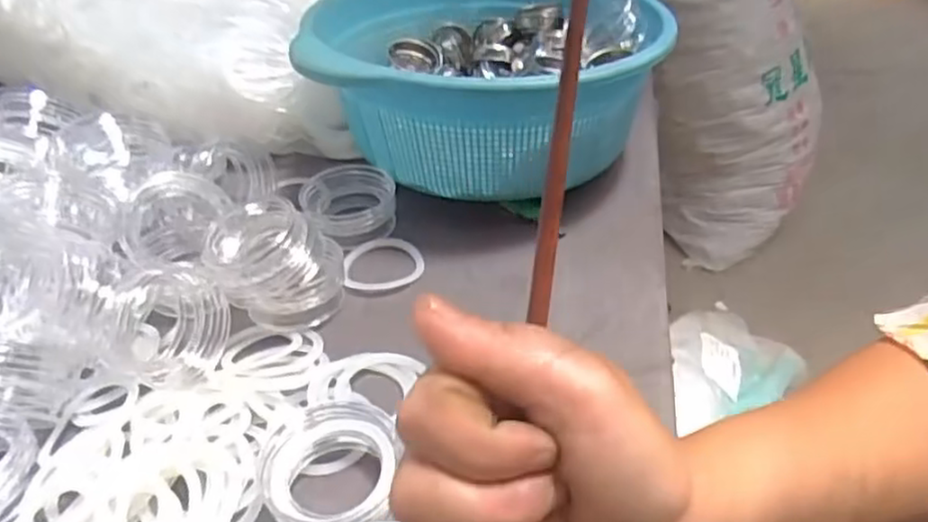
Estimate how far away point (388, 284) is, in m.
0.497
